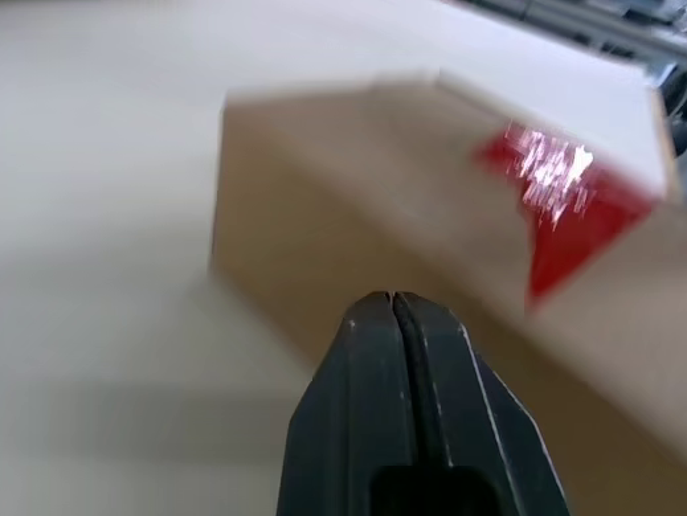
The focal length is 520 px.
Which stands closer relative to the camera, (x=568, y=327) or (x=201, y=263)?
(x=568, y=327)

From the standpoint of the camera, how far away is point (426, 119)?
0.161 meters

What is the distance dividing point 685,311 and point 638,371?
33 mm

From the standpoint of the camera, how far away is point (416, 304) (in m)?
0.083

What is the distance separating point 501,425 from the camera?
0.061 meters

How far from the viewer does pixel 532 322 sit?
9.3 cm

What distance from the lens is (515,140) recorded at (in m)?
0.165

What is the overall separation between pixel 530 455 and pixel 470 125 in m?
0.127

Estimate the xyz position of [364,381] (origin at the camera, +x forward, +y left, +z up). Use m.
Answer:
(0.065, -0.003, -0.016)

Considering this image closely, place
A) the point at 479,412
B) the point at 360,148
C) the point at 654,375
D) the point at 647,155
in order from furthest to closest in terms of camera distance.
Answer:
the point at 647,155, the point at 360,148, the point at 654,375, the point at 479,412

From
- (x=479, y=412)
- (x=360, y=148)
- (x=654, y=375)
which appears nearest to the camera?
(x=479, y=412)

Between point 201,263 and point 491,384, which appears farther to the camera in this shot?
point 201,263

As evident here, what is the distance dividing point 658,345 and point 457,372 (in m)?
0.057

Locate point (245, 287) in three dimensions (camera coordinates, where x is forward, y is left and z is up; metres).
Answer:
(0.148, 0.028, -0.008)

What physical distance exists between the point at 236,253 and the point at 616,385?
10.0 centimetres

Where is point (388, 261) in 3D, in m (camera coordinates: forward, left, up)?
(0.107, -0.009, -0.001)

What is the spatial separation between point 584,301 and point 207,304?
0.096 meters

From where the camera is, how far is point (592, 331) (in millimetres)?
96

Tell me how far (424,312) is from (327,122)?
3.09 inches

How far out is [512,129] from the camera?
0.568 feet

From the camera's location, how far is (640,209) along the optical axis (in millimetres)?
146

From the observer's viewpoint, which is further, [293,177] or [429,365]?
[293,177]

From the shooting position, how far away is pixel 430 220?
11.1cm
